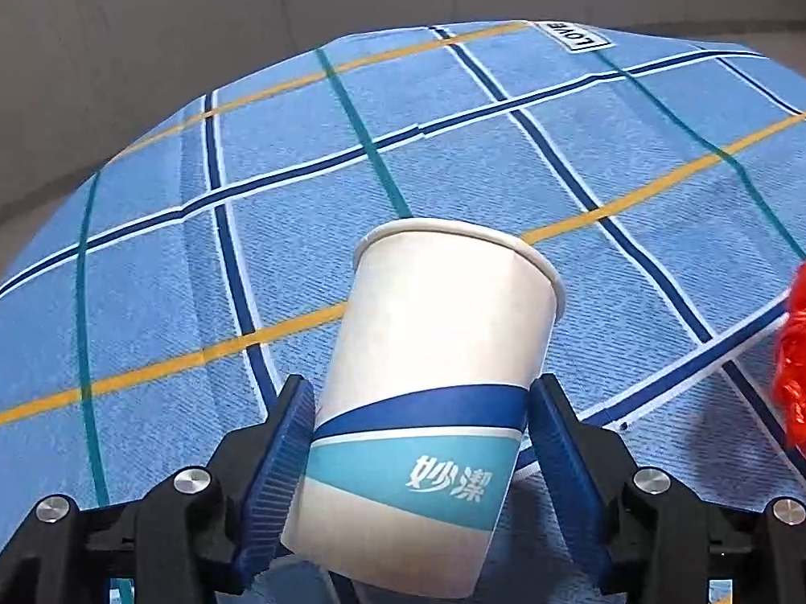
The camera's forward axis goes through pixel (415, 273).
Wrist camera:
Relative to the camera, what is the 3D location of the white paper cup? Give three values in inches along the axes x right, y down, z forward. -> (0.3, 0.4, 4.3)
